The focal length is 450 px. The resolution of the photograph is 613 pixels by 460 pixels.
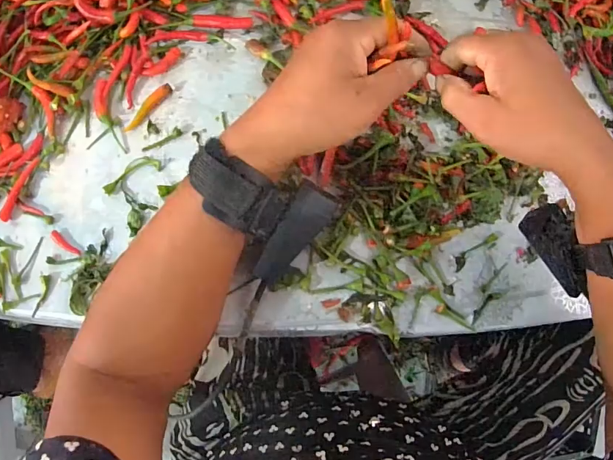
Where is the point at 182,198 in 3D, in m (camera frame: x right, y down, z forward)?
(-0.073, -0.018, 0.259)

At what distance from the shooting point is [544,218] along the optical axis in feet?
0.930

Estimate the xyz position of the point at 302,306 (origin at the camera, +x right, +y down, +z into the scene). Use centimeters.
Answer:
(-0.3, 5.5, 32.3)

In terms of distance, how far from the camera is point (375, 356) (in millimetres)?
1017

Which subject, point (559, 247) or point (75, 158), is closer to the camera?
point (559, 247)

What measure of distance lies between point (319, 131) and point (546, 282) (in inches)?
9.30

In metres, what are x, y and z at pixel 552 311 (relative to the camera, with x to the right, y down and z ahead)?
(0.206, 0.071, 0.335)

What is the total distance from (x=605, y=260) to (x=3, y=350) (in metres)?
0.840

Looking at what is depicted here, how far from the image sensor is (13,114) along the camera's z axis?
0.322 m

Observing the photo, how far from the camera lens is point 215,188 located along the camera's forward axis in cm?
24.7

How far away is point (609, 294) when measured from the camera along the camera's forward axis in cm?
24.4

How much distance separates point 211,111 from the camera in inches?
13.55

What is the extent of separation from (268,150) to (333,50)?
0.229 ft

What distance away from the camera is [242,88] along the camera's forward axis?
34.7 centimetres

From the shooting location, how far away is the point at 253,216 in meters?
0.281

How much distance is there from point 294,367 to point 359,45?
38.1 cm

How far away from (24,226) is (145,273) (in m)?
0.155

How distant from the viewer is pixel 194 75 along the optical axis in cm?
34.8

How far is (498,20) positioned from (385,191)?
22.0cm
